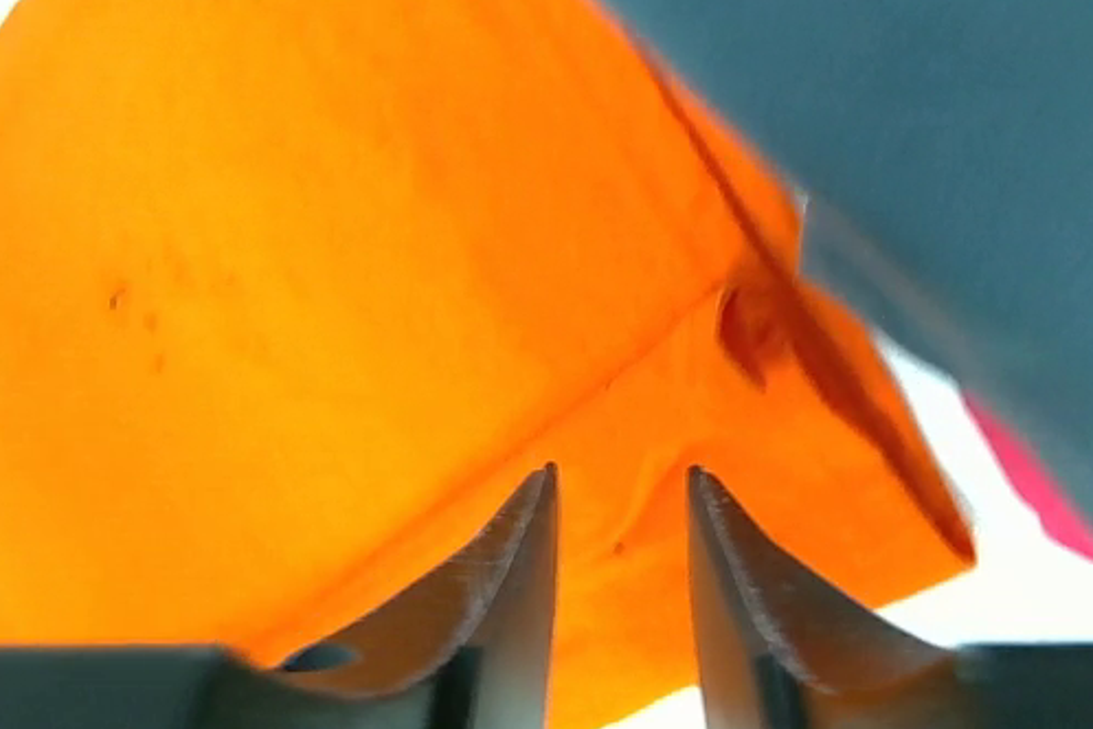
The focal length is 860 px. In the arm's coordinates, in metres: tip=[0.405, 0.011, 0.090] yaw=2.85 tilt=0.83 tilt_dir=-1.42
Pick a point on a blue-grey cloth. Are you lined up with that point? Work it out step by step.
Blue-grey cloth: pixel (1039, 69)
Where the gripper would land if it went straight down: (749, 417)
Error right in the image ≈ 0.062 m
Error up in the image ≈ 0.060 m
Image right, in the arm's axes = (cos(yaw), sin(yaw)) = (cos(2.85), sin(2.85)) = (-0.958, 0.287)
Image up, in the arm's axes = (-sin(yaw), cos(yaw)) = (-0.287, -0.958)
Move = error right × image right + error up × image up = 0.062 × (-0.958, 0.287) + 0.060 × (-0.287, -0.958) = (-0.077, -0.040) m
Target = tip + move = (0.405, 0.011) + (-0.077, -0.040) = (0.328, -0.029) m
Distance to move = √((-0.077)² + (-0.040)²) = 0.087 m
Lined up (within 0.02 m)? 0.087 ≥ 0.02, so no
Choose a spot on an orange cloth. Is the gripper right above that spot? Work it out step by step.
Orange cloth: pixel (332, 229)
Where the gripper would land if it went straight down: (749, 417)
Error right in the image ≈ -0.132 m
Error up in the image ≈ 0.049 m
Image right, in the arm's axes = (cos(yaw), sin(yaw)) = (cos(2.85), sin(2.85)) = (-0.958, 0.287)
Image up, in the arm's axes = (-sin(yaw), cos(yaw)) = (-0.287, -0.958)
Move = error right × image right + error up × image up = -0.132 × (-0.958, 0.287) + 0.049 × (-0.287, -0.958) = (0.112, -0.085) m
Target = tip + move = (0.405, 0.011) + (0.112, -0.085) = (0.517, -0.074) m
Distance to move = √(0.112² + (-0.085)²) = 0.141 m
Lined up (within 0.02 m)? 0.141 ≥ 0.02, so no
